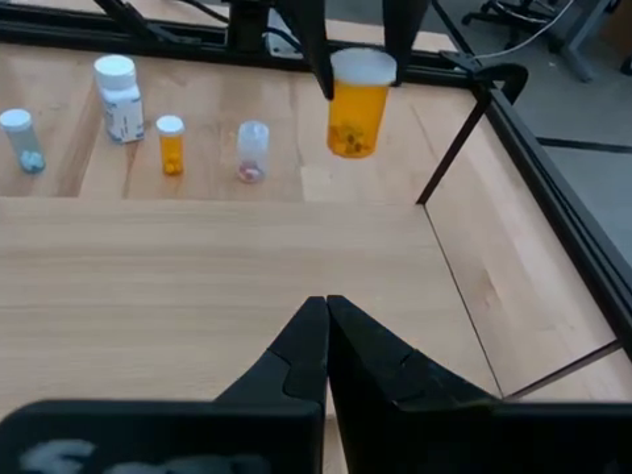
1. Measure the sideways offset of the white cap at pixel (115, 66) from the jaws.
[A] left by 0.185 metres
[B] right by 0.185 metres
[A] left by 0.185 metres
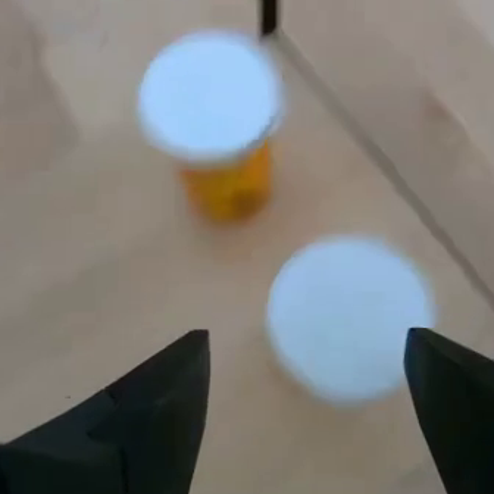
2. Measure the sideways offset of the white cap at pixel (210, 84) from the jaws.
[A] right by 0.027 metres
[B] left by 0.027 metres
[B] left by 0.027 metres
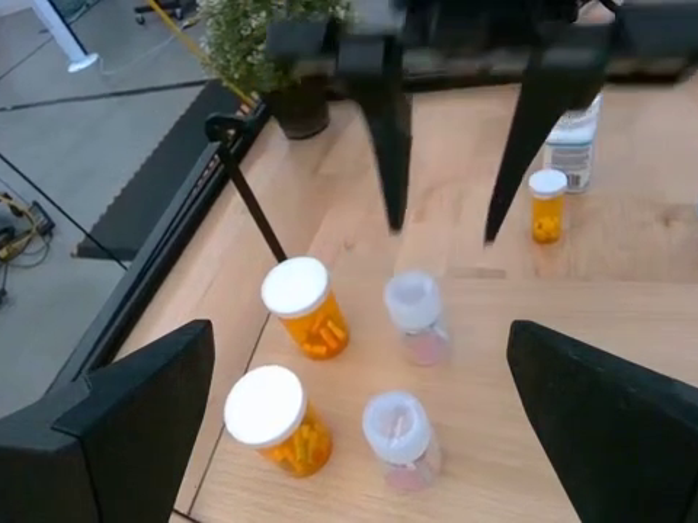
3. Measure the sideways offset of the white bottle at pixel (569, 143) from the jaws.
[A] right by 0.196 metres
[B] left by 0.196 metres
[A] right by 0.196 metres
